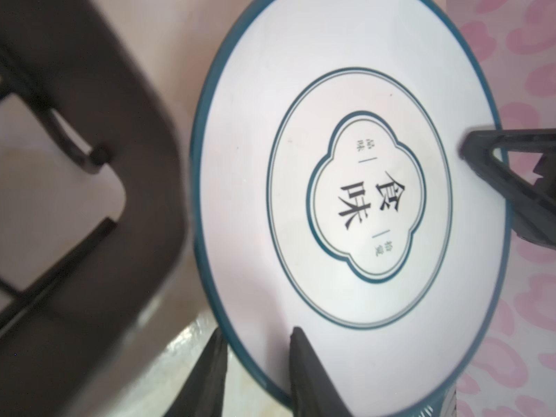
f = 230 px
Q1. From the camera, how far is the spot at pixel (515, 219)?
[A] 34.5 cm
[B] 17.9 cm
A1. [B] 17.9 cm

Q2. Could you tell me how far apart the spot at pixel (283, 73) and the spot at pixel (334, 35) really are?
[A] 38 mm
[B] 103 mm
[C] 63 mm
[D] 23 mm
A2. [A] 38 mm

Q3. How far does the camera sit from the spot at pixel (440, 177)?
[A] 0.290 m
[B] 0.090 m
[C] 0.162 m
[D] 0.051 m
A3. [C] 0.162 m

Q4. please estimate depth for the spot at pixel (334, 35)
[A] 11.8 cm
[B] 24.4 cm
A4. [A] 11.8 cm

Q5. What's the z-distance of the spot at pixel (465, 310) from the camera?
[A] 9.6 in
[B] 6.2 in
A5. [B] 6.2 in

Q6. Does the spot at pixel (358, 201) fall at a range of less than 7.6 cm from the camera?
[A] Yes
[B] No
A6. [B] No

